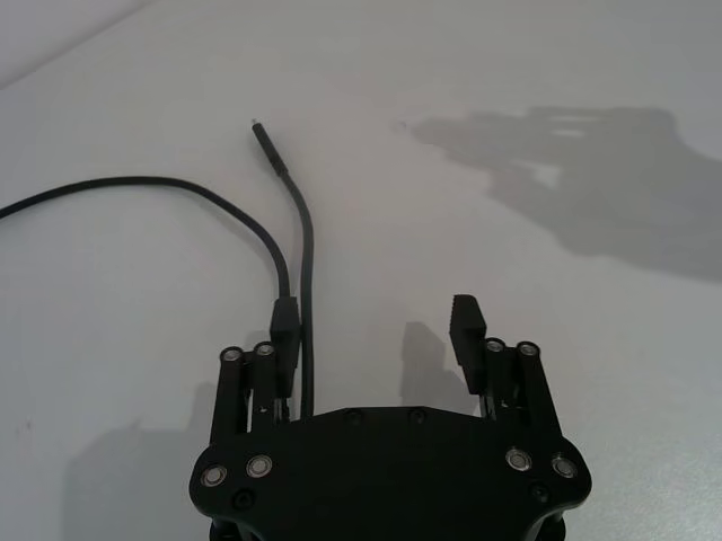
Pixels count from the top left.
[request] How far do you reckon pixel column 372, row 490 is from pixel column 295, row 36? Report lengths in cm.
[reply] About 32.1 centimeters apart.
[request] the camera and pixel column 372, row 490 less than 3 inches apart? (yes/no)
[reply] no
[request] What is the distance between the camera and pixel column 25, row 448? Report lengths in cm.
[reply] Estimated at 17.1 centimeters.
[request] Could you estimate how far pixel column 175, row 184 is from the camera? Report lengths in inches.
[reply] I'd estimate 9.6 inches.
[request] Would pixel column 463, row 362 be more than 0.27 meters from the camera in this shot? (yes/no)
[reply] no
